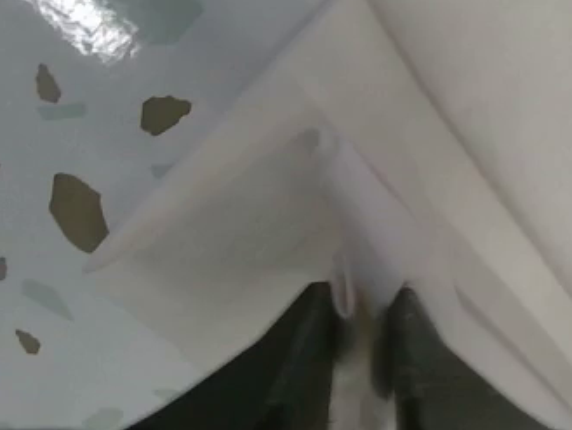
Q1. For this image, determine the depth of the spot at pixel <72, 239>. Answer in inches.
A1. 7.0 inches

Q2. How much distance separates the camera from the spot at pixel <438, 317>, in inches?
A2. 7.2 inches

Q3. what is distance of the spot at pixel <212, 173> to the camera
Answer in inches.
A3. 6.6 inches

